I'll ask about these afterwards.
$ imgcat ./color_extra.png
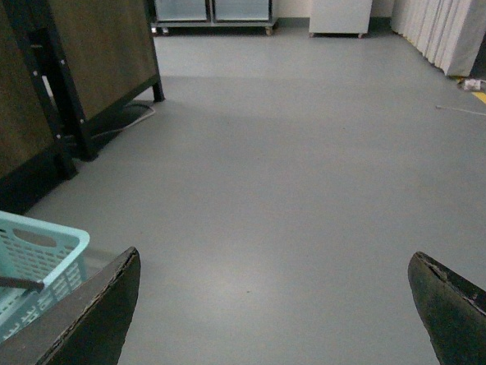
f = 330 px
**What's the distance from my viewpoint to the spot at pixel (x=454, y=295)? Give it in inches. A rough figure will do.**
roughly 3 inches

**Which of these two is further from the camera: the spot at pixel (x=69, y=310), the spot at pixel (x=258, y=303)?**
the spot at pixel (x=258, y=303)

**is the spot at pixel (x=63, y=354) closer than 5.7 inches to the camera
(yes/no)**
yes

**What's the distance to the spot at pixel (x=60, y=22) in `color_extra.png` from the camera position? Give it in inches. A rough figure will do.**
roughly 41 inches

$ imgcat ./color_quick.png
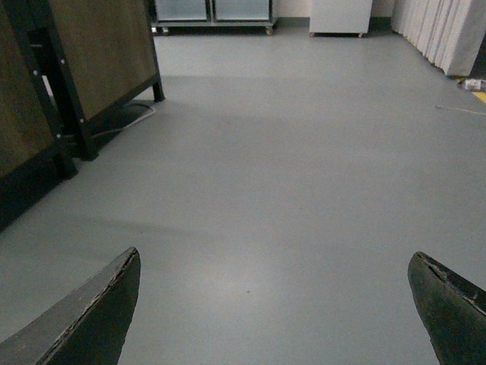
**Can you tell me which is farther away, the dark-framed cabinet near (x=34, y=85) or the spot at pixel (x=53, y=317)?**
the dark-framed cabinet near (x=34, y=85)

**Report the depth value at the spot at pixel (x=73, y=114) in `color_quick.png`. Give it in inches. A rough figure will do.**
roughly 45 inches

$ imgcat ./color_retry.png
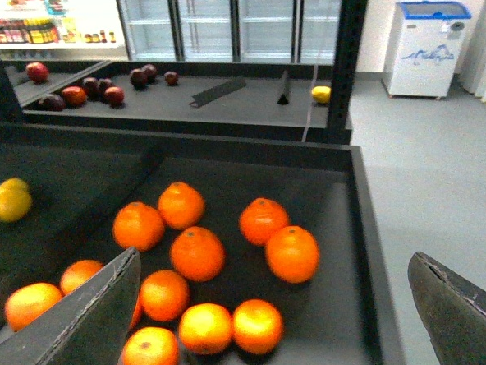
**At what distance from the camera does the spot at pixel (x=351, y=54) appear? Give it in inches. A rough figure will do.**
roughly 31 inches

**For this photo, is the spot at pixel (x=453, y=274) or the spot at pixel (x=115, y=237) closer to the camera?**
the spot at pixel (x=453, y=274)

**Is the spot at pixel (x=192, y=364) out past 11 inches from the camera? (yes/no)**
yes

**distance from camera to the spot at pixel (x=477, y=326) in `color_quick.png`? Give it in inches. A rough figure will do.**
roughly 3 inches

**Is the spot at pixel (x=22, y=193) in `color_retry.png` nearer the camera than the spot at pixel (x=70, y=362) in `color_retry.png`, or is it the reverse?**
the spot at pixel (x=70, y=362) in `color_retry.png`

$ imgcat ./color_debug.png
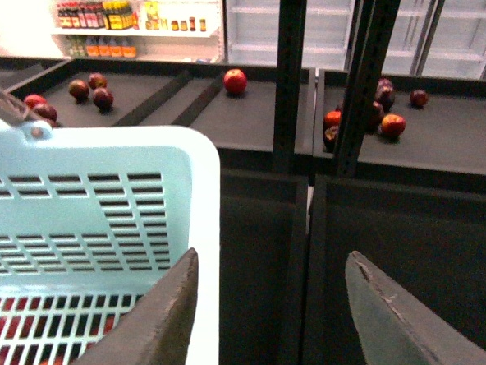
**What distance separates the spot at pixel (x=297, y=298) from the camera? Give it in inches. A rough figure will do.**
roughly 21 inches

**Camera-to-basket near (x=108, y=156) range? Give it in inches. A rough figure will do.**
roughly 9 inches

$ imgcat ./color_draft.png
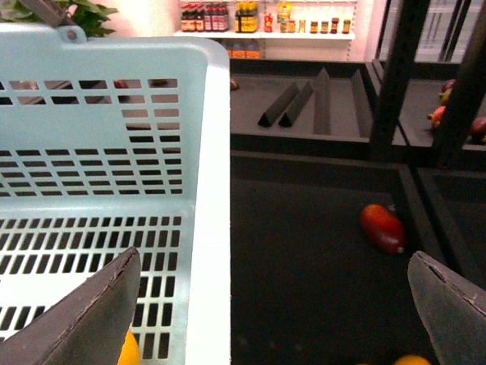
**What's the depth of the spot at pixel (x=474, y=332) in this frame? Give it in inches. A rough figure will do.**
roughly 3 inches

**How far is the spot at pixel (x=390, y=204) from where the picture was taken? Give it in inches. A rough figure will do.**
roughly 29 inches

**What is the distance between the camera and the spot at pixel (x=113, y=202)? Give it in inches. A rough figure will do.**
roughly 15 inches

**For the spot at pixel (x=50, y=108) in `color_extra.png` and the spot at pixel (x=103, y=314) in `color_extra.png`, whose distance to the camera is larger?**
the spot at pixel (x=50, y=108) in `color_extra.png`

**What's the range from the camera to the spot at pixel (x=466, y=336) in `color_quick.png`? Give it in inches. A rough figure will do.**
roughly 3 inches

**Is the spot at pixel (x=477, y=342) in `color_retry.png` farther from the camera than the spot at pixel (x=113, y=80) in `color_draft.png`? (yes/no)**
no

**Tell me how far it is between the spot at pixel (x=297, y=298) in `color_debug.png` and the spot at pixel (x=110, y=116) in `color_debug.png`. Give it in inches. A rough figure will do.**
roughly 39 inches

